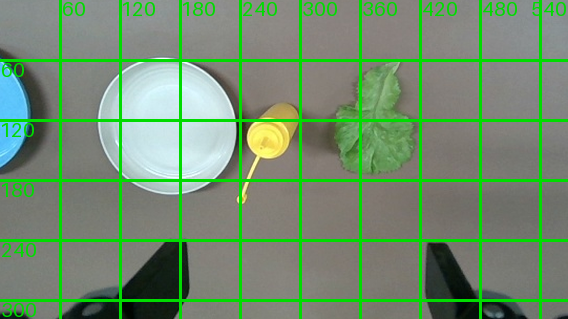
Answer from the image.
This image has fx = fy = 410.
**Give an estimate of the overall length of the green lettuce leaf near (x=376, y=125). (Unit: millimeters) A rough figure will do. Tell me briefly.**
143 mm end to end.

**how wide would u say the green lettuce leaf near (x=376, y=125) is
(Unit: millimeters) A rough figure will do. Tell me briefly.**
Probably around 96 mm.

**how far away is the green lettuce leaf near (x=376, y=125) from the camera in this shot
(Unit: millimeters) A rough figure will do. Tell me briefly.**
Estimated at 578 mm.

